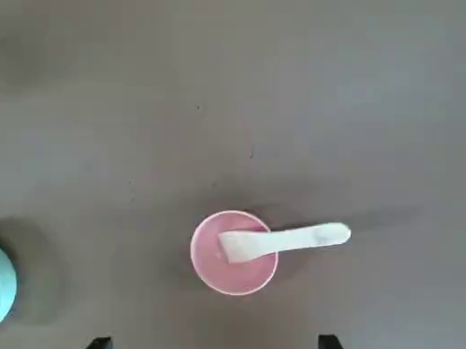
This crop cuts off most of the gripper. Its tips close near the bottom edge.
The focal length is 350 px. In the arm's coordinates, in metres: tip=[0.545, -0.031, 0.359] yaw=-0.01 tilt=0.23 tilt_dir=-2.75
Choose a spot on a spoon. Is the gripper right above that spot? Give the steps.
Spoon: pixel (243, 246)
Spot straight below the gripper: (286, 204)
Error right in the picture: about -0.058 m
Error up in the picture: about -0.060 m
Picture right, in the arm's axes = (cos(yaw), sin(yaw)) = (cos(-0.01), sin(-0.01)) = (1.000, -0.010)
Picture up, in the arm's axes = (-sin(yaw), cos(yaw)) = (0.010, 1.000)
Move = error right * picture right + error up * picture up = -0.058 * (1.000, -0.010) + (-0.060) * (0.010, 1.000) = (-0.059, -0.059) m
New position = tip + move = (0.545, -0.031) + (-0.059, -0.059) = (0.486, -0.090) m
Distance to move = sqrt((-0.059)^2 + (-0.059)^2) = 0.083 m
Lined up (within 0.02 m)? 0.083 >= 0.02, so no
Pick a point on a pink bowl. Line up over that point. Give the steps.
Pink bowl: pixel (230, 278)
Spot straight below the gripper: (286, 204)
Error right in the picture: about -0.074 m
Error up in the picture: about -0.103 m
Picture right, in the arm's axes = (cos(yaw), sin(yaw)) = (cos(-0.01), sin(-0.01)) = (1.000, -0.010)
Picture up, in the arm's axes = (-sin(yaw), cos(yaw)) = (0.010, 1.000)
Move = error right * picture right + error up * picture up = -0.074 * (1.000, -0.010) + (-0.103) * (0.010, 1.000) = (-0.075, -0.102) m
New position = tip + move = (0.545, -0.031) + (-0.075, -0.102) = (0.470, -0.133) m
Distance to move = sqrt((-0.075)^2 + (-0.102)^2) = 0.127 m
Lined up to begin with (within 0.02 m)? 0.127 >= 0.02, so no
